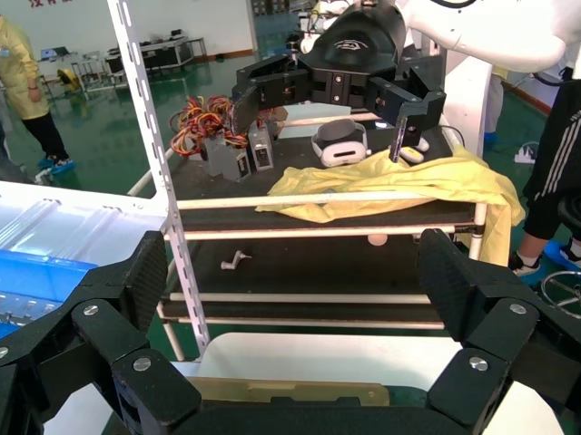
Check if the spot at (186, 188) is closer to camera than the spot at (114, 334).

No.

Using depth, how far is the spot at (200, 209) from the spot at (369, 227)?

56.7 centimeters.

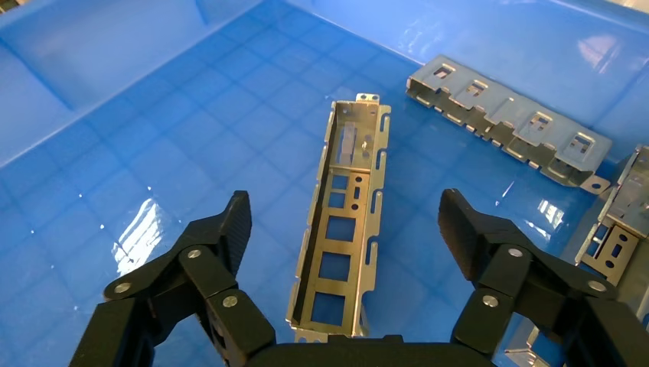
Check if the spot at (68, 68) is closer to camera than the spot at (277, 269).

No.

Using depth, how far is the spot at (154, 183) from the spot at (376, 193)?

13.9 centimeters.

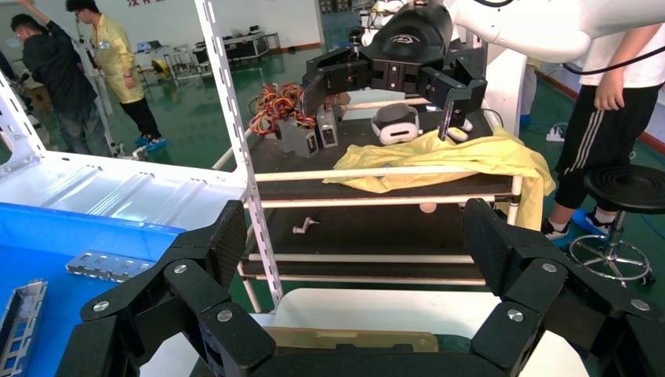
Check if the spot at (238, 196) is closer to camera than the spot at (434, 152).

Yes.

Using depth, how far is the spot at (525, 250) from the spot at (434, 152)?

116.1 centimeters.

